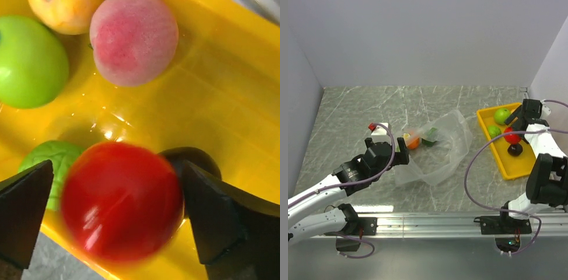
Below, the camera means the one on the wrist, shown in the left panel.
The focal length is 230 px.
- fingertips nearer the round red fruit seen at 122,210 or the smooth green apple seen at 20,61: the round red fruit
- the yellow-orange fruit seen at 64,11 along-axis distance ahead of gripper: 11.1cm
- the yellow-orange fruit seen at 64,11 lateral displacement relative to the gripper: left: 4.3cm
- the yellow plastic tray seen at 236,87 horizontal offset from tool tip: right: 10.9cm
